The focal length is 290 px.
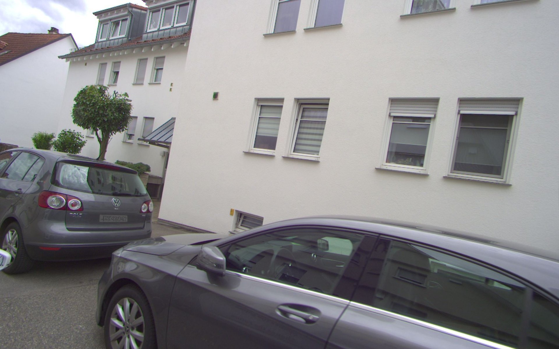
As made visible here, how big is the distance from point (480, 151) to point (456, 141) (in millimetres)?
392

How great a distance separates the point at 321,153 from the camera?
607 cm

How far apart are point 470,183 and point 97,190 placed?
5.71 meters

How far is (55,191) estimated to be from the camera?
3.50 meters

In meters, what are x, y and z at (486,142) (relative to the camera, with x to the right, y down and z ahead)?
(3.36, -0.62, 4.69)

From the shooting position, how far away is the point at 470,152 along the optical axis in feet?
15.6

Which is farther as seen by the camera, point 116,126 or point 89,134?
point 89,134

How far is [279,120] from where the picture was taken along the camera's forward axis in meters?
6.75

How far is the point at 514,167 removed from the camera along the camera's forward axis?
4.35m

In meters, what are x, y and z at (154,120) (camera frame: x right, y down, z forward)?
(-5.76, -2.72, 13.07)

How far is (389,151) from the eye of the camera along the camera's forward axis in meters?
5.34

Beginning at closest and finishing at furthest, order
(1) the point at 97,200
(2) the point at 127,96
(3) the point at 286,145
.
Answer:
1. (1) the point at 97,200
2. (3) the point at 286,145
3. (2) the point at 127,96

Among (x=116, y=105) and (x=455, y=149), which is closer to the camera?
(x=455, y=149)

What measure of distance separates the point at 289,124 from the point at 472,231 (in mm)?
3899

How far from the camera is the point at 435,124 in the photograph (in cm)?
501

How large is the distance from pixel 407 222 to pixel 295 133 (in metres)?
2.97

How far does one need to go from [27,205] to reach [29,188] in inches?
9.7

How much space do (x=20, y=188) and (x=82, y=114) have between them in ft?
27.9

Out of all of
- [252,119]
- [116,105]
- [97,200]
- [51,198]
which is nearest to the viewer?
[51,198]

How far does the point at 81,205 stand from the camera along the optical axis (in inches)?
143

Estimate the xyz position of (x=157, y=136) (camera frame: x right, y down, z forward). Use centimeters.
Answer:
(-481, -173, 1126)

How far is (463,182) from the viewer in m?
4.59

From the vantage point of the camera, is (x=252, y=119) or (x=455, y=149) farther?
(x=252, y=119)
